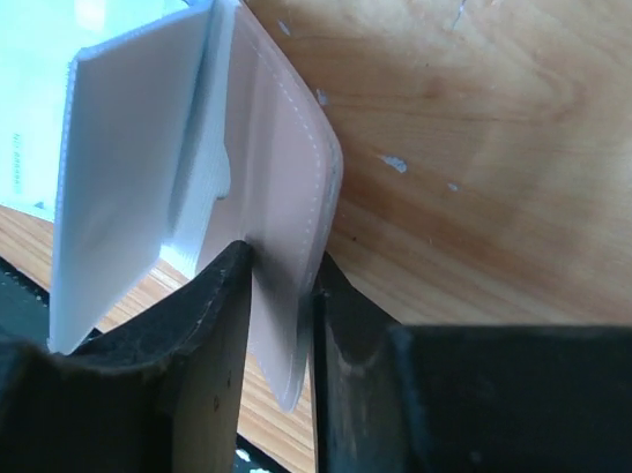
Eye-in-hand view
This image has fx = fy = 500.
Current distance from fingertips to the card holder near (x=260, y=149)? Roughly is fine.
Looks like 0.03m.
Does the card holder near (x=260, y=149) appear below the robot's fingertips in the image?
No.
